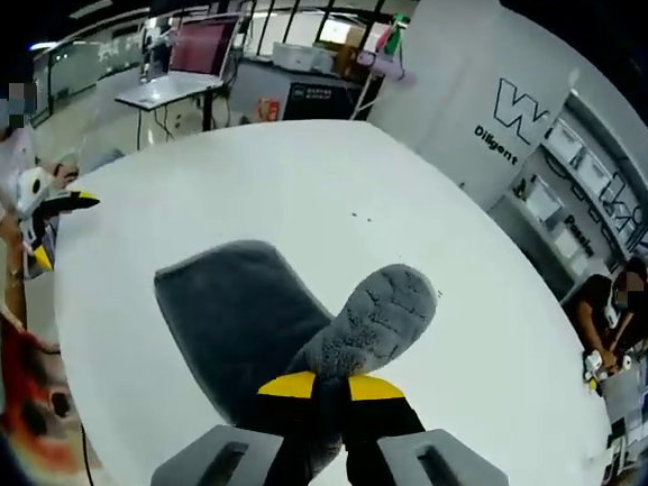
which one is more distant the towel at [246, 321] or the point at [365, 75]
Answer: The point at [365, 75].
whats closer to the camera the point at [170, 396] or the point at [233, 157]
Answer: The point at [170, 396].
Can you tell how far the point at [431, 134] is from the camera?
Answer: 7.3 feet.
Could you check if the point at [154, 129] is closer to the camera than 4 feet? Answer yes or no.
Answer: No.
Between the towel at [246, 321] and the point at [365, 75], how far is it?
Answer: 9.0 feet.
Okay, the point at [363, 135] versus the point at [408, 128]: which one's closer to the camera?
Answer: The point at [363, 135].
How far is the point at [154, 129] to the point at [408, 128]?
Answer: 9.6 feet.
